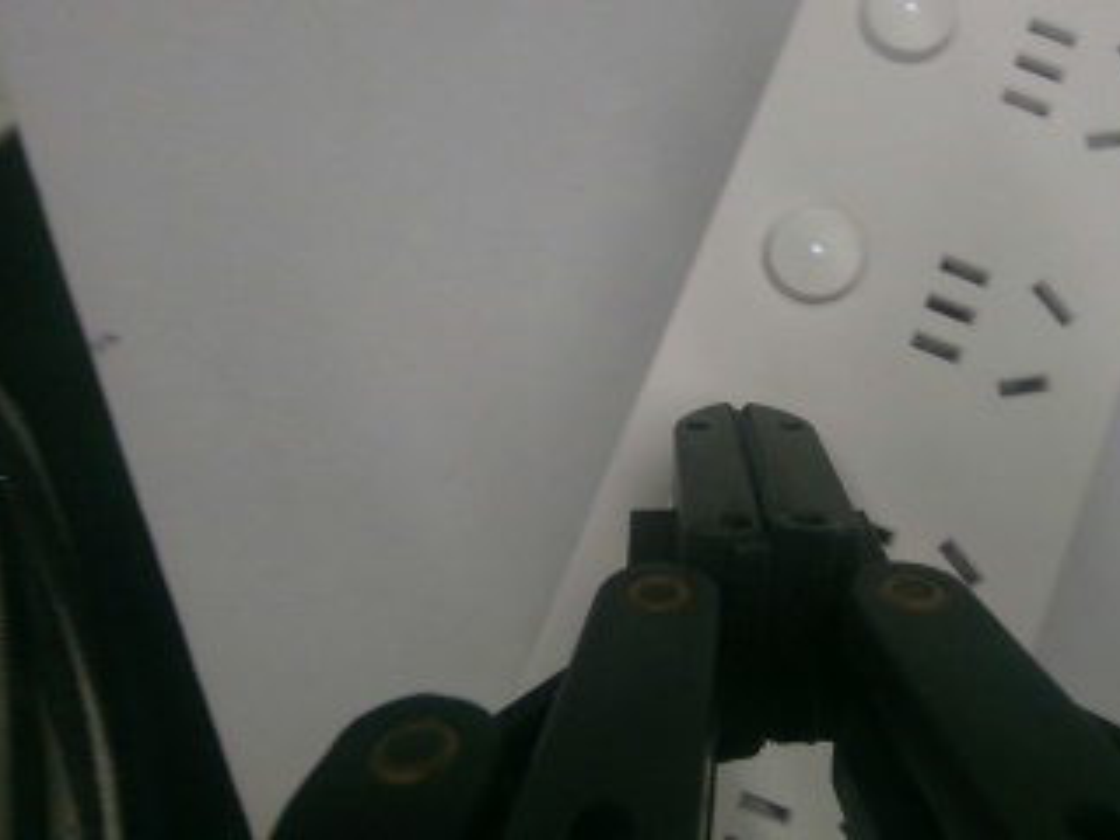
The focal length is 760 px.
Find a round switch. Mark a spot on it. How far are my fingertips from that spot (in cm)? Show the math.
Where the fingertips would meet: pixel (713, 463), depth: about 11.2 cm
Round switch: pixel (813, 253), depth: about 11.4 cm
Ahead = object depth - fingertip depth = 11.4 - 11.2 = 0.2 cm
Right of the fingertips: about 1.5 cm
Down from the fingertips: about -3.1 cm
Straight-line distance = sqrt(ahead^2 + right^2 + down^2) = sqrt(0.2^2 + 1.5^2 + (-3.1)^2) = 3.4 cm
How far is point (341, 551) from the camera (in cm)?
14.0
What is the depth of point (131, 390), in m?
0.142
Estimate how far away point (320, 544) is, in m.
0.140
